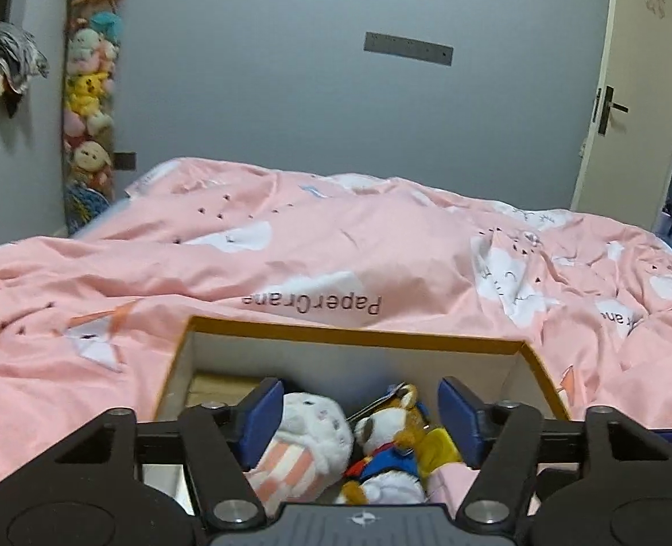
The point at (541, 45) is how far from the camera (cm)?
171.7

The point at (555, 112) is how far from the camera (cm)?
184.5

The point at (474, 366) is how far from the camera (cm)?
36.5

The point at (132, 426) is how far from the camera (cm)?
8.6

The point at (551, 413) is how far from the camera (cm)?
29.8

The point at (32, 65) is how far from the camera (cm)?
112.8

